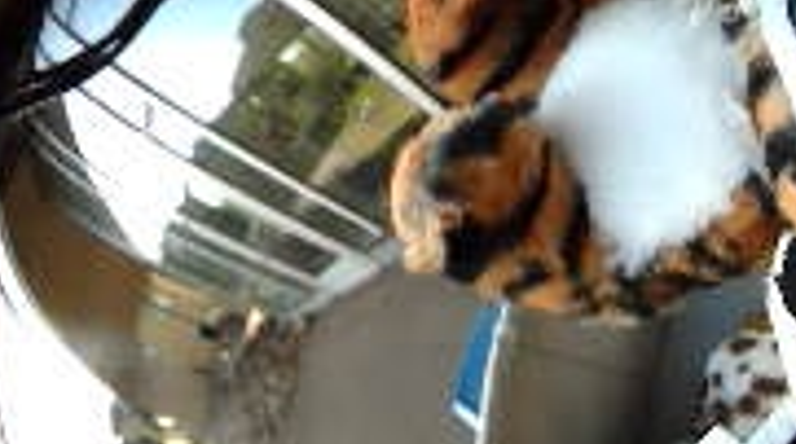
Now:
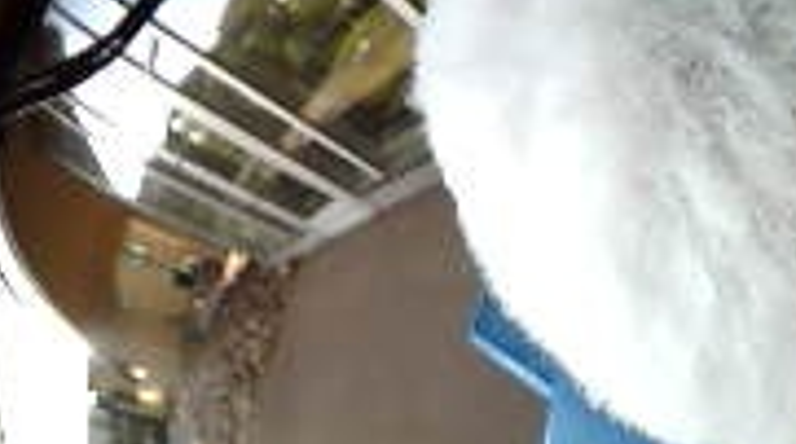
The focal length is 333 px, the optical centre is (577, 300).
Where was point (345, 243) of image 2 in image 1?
[353, 300]
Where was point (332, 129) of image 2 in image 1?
[335, 193]
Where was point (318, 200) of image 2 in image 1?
[326, 258]
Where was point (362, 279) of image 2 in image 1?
[370, 334]
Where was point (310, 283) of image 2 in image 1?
[322, 339]
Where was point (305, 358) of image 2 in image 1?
[319, 413]
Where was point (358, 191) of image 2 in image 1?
[363, 247]
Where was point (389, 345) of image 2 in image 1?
[394, 403]
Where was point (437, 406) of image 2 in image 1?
out of view
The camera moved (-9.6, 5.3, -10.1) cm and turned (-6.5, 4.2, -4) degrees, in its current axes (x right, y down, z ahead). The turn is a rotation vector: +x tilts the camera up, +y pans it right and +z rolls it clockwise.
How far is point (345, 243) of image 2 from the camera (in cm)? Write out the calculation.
In image 1: (353, 300)
Lens distortion: too large to triangulate
Depth ≈ 250.6 cm
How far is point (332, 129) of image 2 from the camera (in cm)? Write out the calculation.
In image 1: (335, 193)
Lens distortion: too large to triangulate
Depth ≈ 166.9 cm
